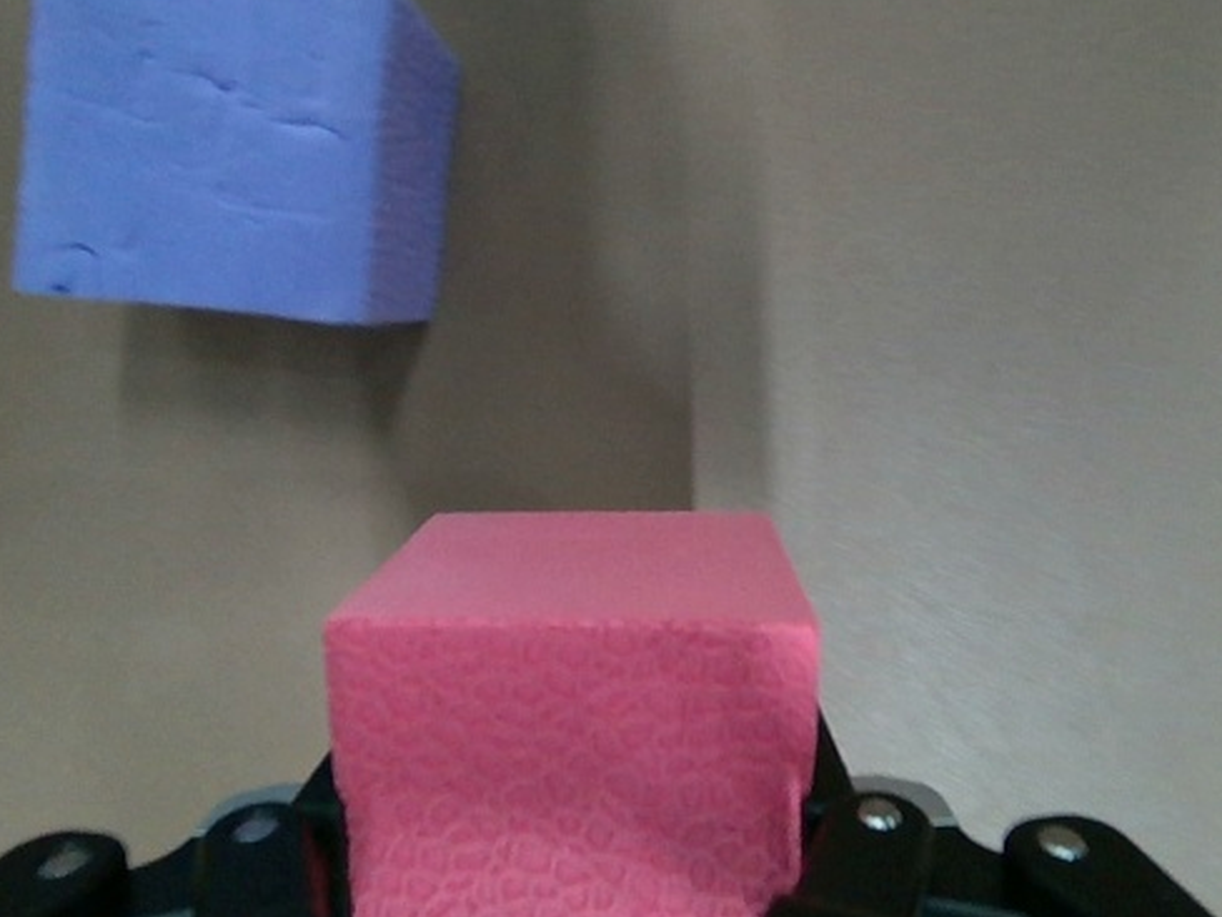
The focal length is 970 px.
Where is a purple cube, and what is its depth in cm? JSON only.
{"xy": [226, 136], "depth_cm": 16.3}
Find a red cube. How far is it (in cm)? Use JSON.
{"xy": [577, 737], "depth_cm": 11.2}
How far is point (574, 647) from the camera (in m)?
0.112
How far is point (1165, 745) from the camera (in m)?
0.221
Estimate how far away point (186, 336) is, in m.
0.225
